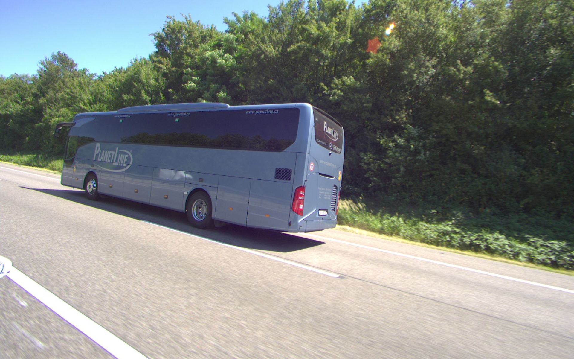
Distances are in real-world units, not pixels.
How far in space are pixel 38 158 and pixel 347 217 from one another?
152ft

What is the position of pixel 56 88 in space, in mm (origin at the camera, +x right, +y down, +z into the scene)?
(-33370, -13683, 42464)

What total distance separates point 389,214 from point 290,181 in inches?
401

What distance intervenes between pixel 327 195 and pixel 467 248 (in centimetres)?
892

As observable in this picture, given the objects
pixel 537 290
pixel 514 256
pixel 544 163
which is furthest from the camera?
pixel 544 163

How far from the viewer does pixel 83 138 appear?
11975mm

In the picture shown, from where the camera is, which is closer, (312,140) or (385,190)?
(312,140)

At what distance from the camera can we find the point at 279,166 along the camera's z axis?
705cm

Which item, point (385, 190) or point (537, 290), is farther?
point (385, 190)

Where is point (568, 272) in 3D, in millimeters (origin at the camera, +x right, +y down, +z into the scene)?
(8557, 2509, 9008)

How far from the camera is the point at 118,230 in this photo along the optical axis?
7.03 metres

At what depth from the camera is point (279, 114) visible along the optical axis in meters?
7.21

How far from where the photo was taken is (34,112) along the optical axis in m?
43.5

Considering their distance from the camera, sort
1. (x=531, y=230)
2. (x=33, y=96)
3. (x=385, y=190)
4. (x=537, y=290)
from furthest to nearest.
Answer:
(x=33, y=96), (x=385, y=190), (x=531, y=230), (x=537, y=290)

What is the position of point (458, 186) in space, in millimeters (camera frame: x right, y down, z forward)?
(8661, -41, 15029)

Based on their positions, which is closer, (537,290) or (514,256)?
(537,290)

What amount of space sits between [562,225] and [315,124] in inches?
483

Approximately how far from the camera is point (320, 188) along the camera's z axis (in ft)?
21.3

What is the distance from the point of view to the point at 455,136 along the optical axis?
1507 cm

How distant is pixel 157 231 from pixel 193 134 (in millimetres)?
2888

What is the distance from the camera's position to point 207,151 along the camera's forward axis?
8.35 metres

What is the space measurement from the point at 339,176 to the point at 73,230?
5.95m

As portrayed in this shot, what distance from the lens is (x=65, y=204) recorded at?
401 inches
